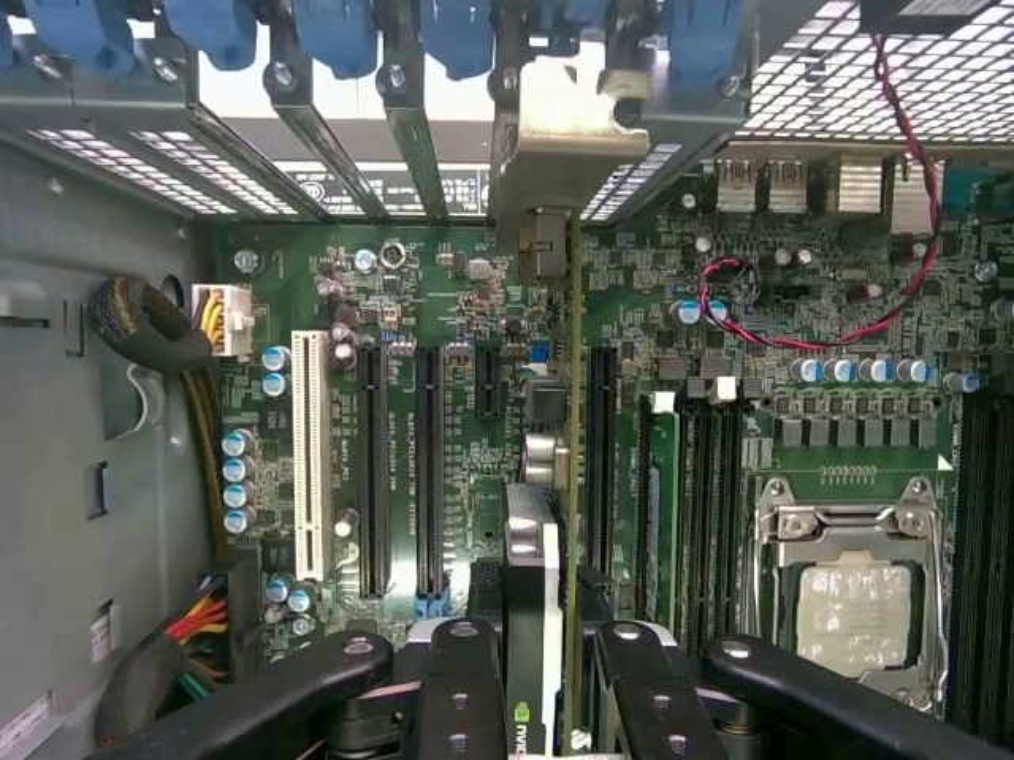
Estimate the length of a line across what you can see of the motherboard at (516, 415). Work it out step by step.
Physical size ≈ 27.4 cm
Edge pixels: (223, 393), (960, 449)
Apparent size = √((960 - 223)² + (449 - 393)²) = 739 px
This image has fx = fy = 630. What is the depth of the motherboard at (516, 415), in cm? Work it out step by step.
Depth = focal length × physical size / apparent size = 630 × 27.4 / 739 = 23.4 cm
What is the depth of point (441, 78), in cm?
11.1
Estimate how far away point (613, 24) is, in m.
0.110
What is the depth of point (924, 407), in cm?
23.2
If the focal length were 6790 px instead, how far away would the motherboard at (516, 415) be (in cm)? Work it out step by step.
Depth = focal length × physical size / apparent size = 6790 × 27.4 / 739 = 251.8 cm
